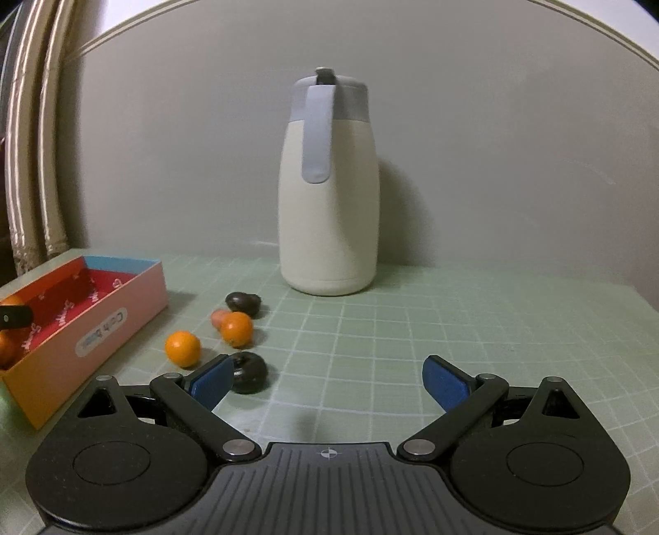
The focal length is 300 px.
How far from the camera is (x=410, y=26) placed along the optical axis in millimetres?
352

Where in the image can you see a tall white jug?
(330, 185)

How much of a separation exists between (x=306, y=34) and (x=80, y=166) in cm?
62.0

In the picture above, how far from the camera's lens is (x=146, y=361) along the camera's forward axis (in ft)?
0.816

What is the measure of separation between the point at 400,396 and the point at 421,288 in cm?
21.3

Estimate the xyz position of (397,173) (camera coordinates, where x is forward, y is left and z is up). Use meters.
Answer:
(0.454, -0.108, 0.173)

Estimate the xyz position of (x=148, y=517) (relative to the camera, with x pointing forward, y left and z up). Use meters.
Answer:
(0.032, 0.029, -0.037)

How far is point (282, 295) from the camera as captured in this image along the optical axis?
0.385m

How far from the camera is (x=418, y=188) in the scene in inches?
17.97

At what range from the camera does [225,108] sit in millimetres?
456

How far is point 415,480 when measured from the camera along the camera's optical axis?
0.154 ft

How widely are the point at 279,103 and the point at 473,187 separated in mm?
342

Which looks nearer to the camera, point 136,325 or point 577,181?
point 136,325

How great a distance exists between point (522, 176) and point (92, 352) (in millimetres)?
618

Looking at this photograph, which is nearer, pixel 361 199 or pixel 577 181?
pixel 361 199

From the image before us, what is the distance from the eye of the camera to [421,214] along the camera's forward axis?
0.471m

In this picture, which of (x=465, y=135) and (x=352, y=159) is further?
(x=465, y=135)

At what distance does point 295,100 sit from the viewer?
316 mm
